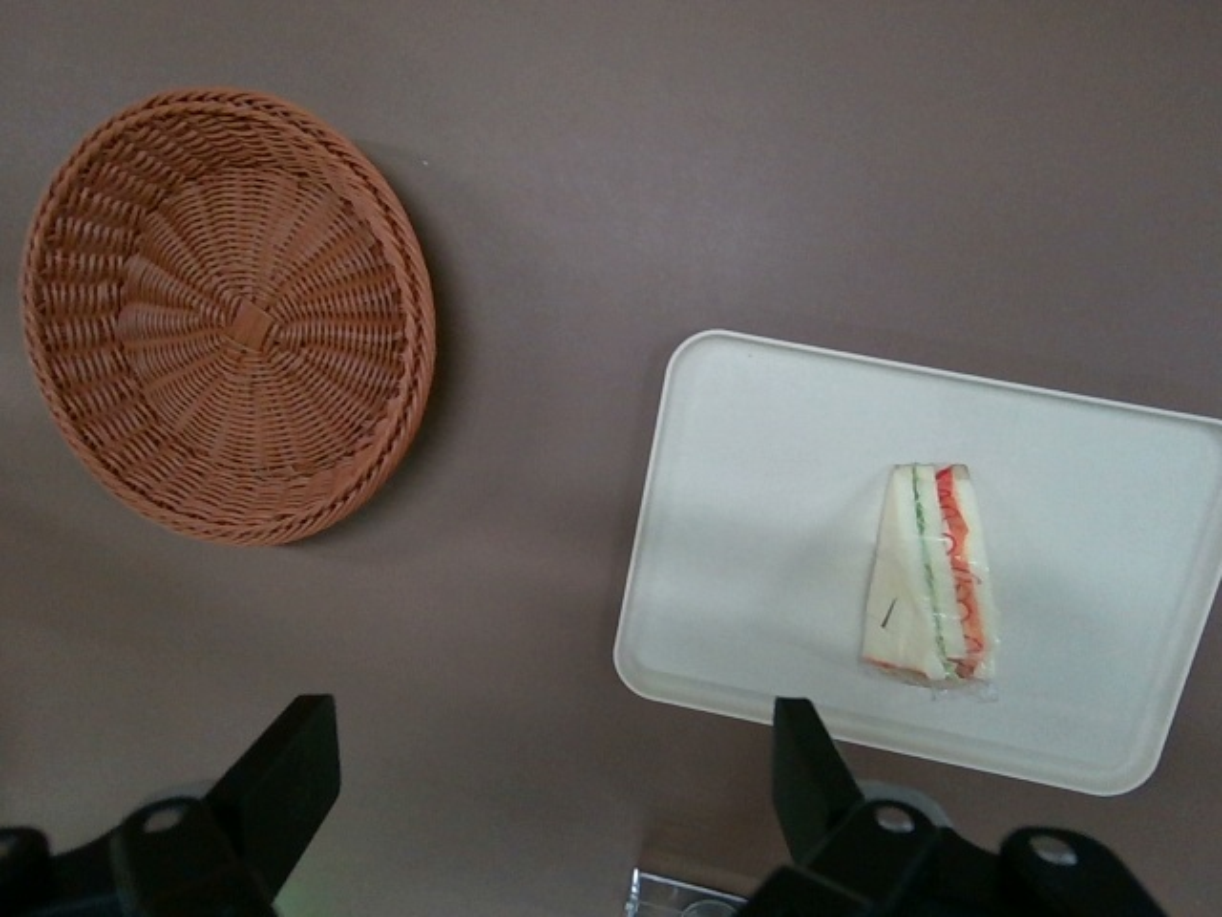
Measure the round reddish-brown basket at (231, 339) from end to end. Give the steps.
True size ~ 28.8 cm
Edge pixels: (126, 110), (332, 521)
Size in pixels = sqrt((332 - 126)**2 + (521 - 110)**2) = 460 px
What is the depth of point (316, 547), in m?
0.556
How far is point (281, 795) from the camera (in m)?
0.122
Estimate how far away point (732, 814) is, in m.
0.550
